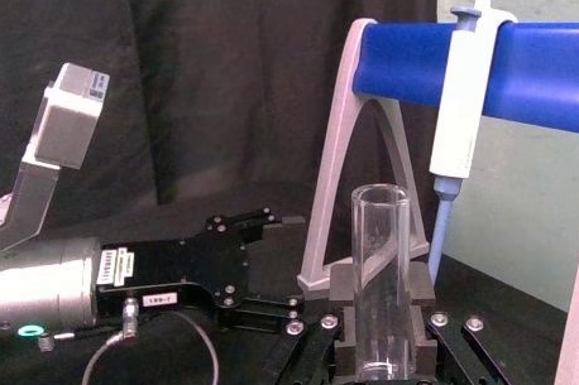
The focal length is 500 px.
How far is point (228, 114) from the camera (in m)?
0.80
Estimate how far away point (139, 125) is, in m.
0.72
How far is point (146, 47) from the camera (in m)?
0.71
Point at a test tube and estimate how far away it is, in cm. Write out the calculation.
Position in the image: (391, 212)
Opposite edges: (354, 283), (408, 281)
Span in the image = sqrt((408 - 354)^2 + (283 - 281)^2) = 54 px
Physical span: about 1.5 cm
Distance from the camera = focal length * physical span / span in the image = 500 * 1.5 / 54 = 13.9 cm
